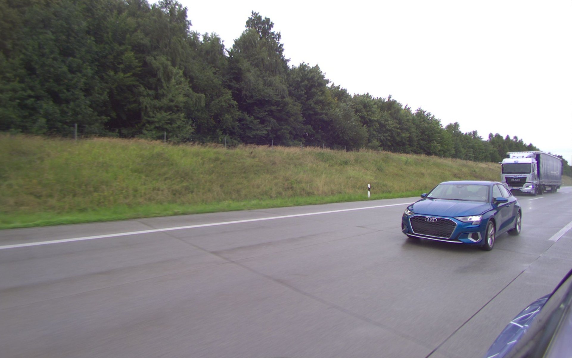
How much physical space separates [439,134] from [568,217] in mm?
74986

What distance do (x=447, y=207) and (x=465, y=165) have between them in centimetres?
6227

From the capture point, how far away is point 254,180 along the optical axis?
66.7 ft

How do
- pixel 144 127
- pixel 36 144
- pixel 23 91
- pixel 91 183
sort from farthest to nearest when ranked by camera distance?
pixel 144 127 → pixel 23 91 → pixel 36 144 → pixel 91 183

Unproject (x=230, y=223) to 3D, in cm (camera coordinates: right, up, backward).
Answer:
(-165, -146, -940)

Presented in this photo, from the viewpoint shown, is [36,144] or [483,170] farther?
[483,170]

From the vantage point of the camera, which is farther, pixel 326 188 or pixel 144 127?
pixel 144 127

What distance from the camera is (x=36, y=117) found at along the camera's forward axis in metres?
21.0

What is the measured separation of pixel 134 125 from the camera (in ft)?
88.4

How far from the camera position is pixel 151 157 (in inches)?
744

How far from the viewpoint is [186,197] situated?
49.8 feet

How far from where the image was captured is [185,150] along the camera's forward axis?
70.4ft

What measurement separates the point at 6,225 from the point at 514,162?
120 ft

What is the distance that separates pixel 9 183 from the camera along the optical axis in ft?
40.3

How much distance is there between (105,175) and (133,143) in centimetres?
633

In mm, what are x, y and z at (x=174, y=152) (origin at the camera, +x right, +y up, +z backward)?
(-7463, 1565, -20512)

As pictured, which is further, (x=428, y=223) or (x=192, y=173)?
(x=192, y=173)

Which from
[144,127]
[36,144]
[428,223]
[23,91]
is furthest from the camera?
[144,127]

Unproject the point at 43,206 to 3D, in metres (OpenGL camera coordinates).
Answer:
(-9.44, -1.18, -11.71)

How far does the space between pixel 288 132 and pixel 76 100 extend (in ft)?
95.8

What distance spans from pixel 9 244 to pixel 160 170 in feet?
36.3

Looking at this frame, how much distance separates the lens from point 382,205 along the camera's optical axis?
15708 millimetres

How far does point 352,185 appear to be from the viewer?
25.9 metres
